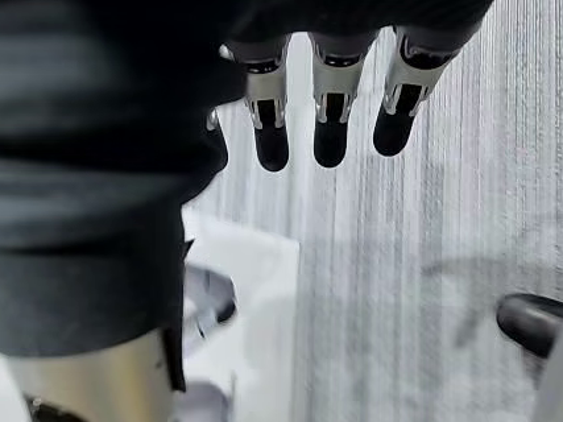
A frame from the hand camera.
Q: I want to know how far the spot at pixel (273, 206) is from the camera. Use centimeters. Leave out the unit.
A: 70.1
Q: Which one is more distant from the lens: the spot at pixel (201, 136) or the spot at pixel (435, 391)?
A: spot at pixel (435, 391)
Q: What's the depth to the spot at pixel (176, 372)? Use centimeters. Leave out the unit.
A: 7.3
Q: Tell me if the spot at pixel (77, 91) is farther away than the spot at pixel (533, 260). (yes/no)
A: No.
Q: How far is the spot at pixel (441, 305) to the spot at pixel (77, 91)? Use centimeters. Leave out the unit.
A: 56.1
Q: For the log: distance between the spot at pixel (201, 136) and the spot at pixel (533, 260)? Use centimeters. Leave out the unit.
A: 54.4
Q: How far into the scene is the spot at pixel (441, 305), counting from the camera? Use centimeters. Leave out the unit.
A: 53.1
